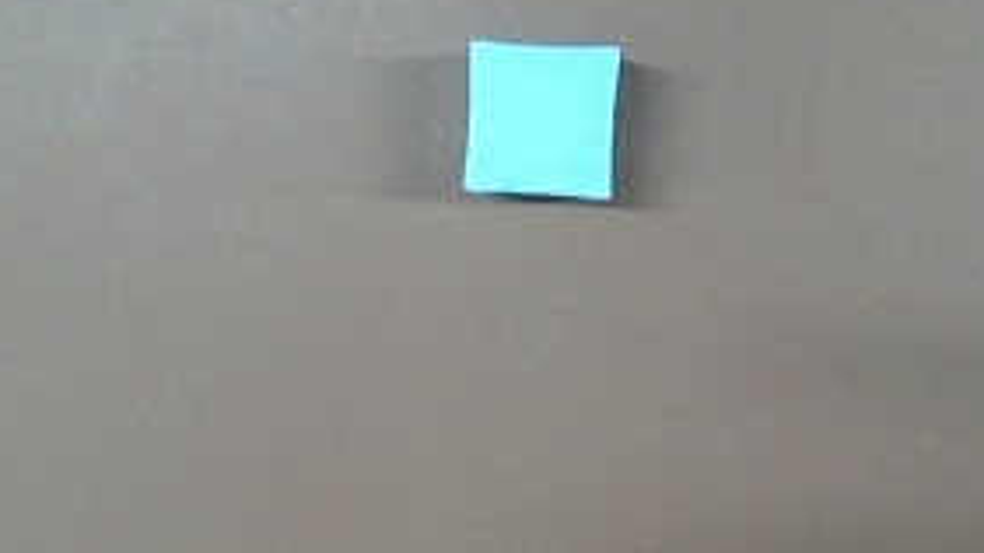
Test: the small sky-blue foam-looking cube width greater than 10 cm?
A. No
B. Yes
A. No
the depth at the small sky-blue foam-looking cube?
A. 54.3 cm
B. 25.0 cm
C. 5.3 cm
D. 11.5 cm
A. 54.3 cm
